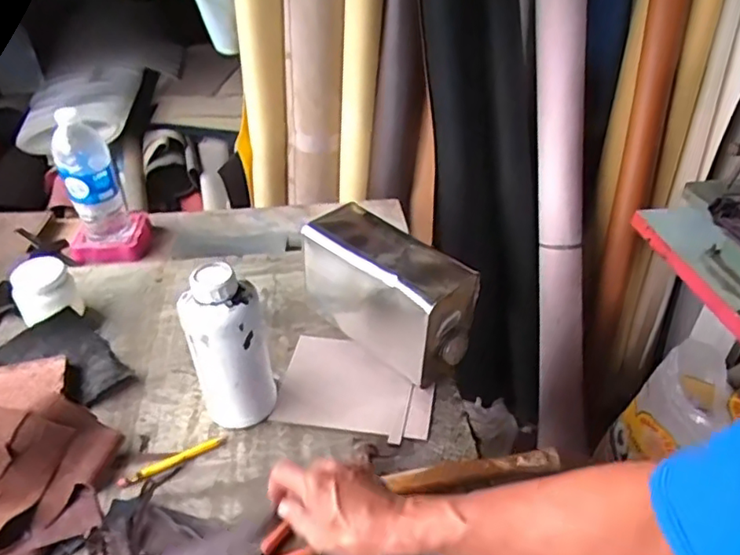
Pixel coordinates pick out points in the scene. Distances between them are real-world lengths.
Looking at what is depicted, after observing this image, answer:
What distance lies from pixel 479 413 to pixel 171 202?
46.08 inches

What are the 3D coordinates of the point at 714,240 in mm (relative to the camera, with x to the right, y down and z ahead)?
(682, -73, 1128)

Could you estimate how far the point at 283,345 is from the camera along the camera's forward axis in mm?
898

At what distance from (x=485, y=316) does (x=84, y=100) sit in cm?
137.1

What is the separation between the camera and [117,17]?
1.94m

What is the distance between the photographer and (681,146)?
1647 millimetres

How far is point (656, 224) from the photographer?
1254 mm

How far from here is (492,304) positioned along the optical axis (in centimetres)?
193.7

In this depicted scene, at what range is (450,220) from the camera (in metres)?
1.74

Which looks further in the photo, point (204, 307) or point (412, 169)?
point (412, 169)

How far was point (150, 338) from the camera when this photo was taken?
93.0 cm

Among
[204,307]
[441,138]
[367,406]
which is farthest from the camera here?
[441,138]

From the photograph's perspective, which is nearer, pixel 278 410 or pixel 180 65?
pixel 278 410

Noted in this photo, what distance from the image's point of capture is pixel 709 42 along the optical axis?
1213 millimetres

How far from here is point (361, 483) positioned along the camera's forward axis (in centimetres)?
51.0

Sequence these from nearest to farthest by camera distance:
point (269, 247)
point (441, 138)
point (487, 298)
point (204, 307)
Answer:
point (204, 307) < point (269, 247) < point (441, 138) < point (487, 298)

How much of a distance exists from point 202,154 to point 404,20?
31.61 inches

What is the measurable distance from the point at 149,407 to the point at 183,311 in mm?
204

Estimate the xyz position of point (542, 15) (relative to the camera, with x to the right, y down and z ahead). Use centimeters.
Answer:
(41.1, -62.3, 139.1)

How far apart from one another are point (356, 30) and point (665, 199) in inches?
42.51

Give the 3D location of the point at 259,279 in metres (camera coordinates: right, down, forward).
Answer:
(-0.186, 0.003, 1.037)

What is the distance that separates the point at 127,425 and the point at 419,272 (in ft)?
1.39

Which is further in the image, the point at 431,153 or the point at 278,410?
the point at 431,153
